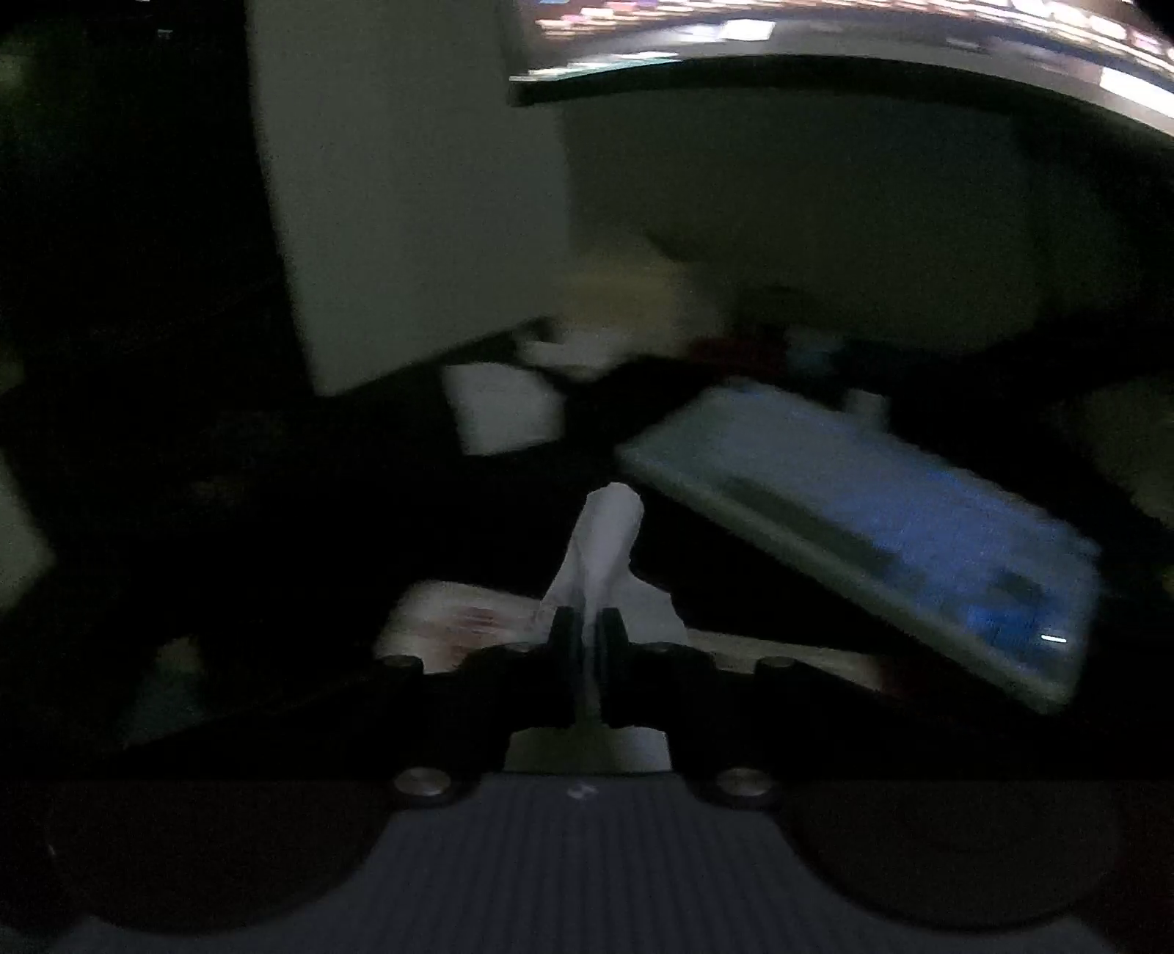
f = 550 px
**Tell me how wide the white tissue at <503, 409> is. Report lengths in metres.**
0.086 metres

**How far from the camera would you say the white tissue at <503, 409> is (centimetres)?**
43.2 centimetres

